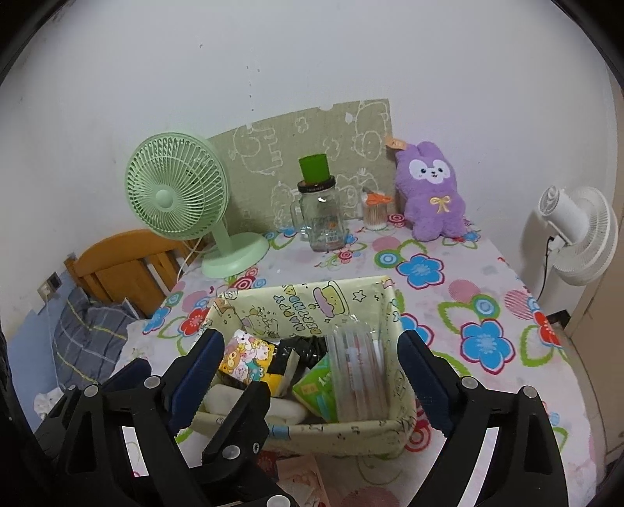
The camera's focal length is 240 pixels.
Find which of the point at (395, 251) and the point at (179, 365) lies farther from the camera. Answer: The point at (395, 251)
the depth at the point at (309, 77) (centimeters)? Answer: 40.0 cm
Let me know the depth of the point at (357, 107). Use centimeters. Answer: 43.3 cm
